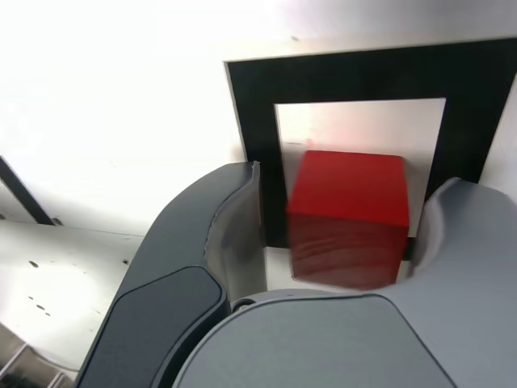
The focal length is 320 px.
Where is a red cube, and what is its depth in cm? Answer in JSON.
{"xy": [347, 208], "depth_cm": 10.8}
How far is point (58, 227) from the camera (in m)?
0.243
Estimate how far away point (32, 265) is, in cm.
30.7
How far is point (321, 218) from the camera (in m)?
0.107
